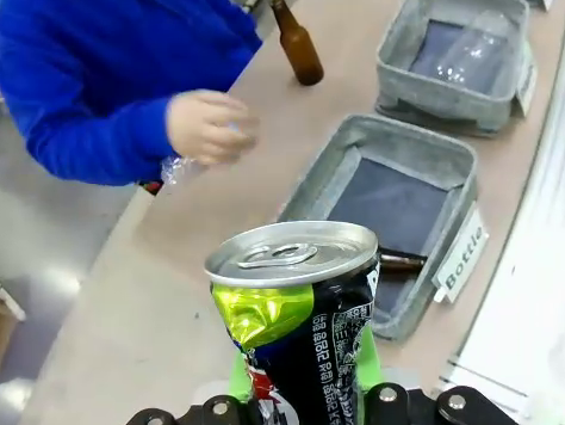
Query: how much deeper in the frame is point (16, 24) than the dark can at (305, 362)
(1) 49 centimeters
(2) 29 centimeters
Result: (1)
Query: What's the distance from my viewpoint to point (378, 10)?
(1) 55 centimeters
(2) 133 centimeters
(3) 85 centimeters
Result: (3)
Query: By how much does the camera's distance to point (491, 380) exceed its distance to point (349, 242)?
(1) 69 centimeters
(2) 102 centimeters
(3) 151 centimeters
(4) 47 centimeters
Result: (4)
Query: How far does point (18, 264) lie from the point of view of this shot?
(1) 226 centimeters
(2) 812 centimeters
(3) 428 centimeters
Result: (1)
Query: Please report the distance between the lens and point (502, 55).
(1) 38 centimeters
(2) 68 centimeters
(3) 121 centimeters
Result: (2)
Query: need distance the dark can at (305, 362) to point (306, 7)
(1) 98 centimeters
(2) 50 centimeters
Result: (1)
Query: Depth to point (306, 7), please.
(1) 54 centimeters
(2) 93 centimeters
Result: (2)
